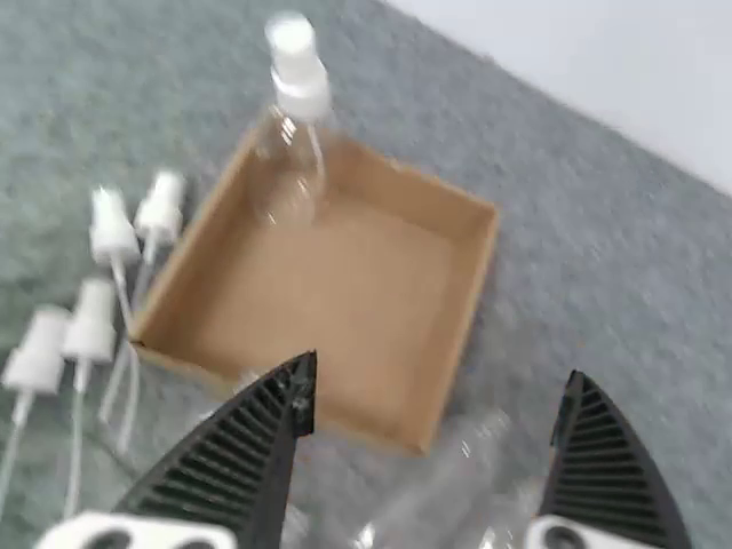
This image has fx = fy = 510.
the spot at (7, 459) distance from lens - 272 millimeters
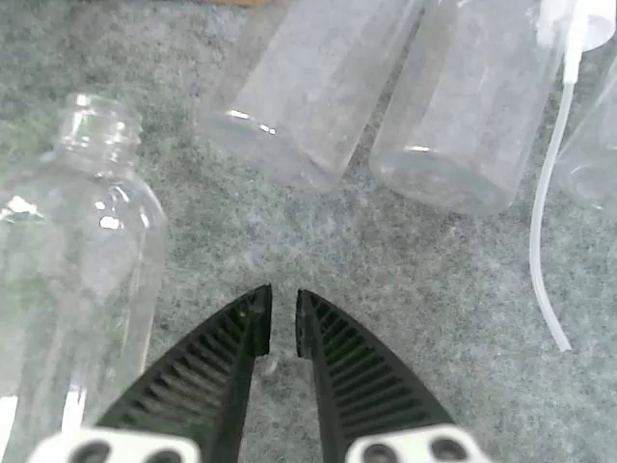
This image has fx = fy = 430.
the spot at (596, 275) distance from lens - 158 millimeters
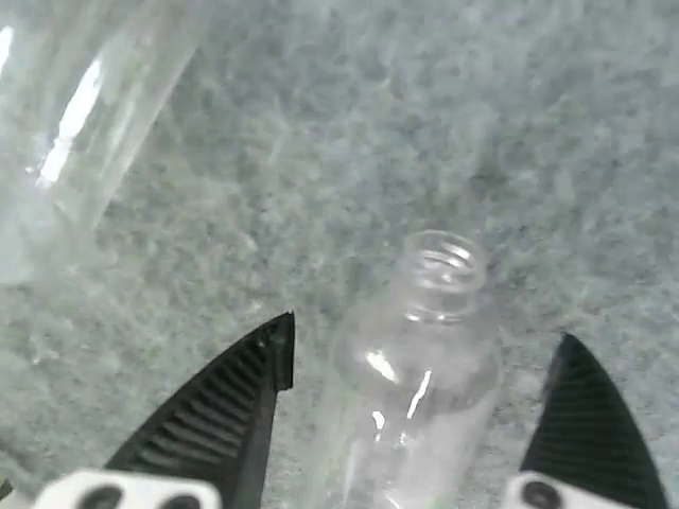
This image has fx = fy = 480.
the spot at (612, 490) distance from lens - 77 millimeters
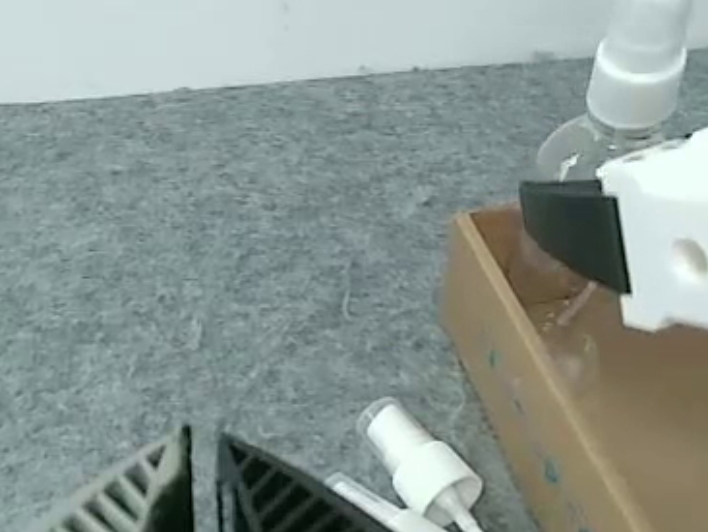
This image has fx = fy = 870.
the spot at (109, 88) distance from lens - 591 millimeters
